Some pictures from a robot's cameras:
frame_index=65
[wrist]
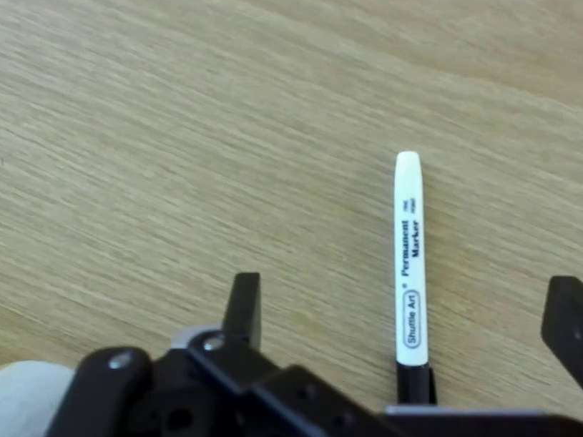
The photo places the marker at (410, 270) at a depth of 8 in.
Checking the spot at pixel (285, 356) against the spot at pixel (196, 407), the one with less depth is the spot at pixel (196, 407).
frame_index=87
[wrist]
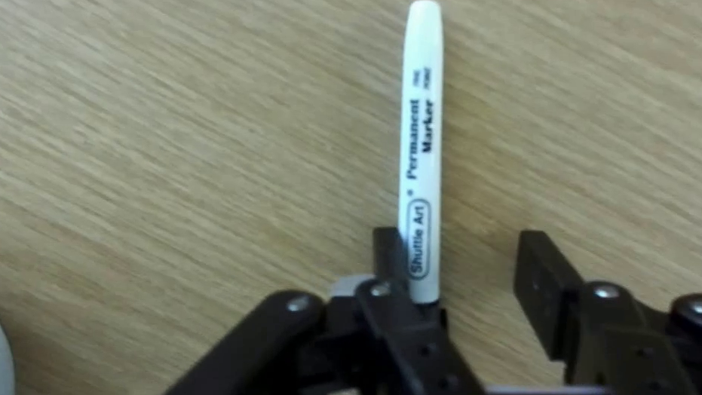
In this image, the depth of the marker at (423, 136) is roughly 6 in.
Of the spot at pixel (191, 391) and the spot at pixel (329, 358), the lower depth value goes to the spot at pixel (191, 391).
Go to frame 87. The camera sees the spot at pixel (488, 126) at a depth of 6 in.
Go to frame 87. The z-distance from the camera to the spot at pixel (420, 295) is 6 in.
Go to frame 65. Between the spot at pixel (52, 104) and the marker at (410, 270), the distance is 6 in.
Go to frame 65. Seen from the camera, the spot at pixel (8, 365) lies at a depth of 8 in.
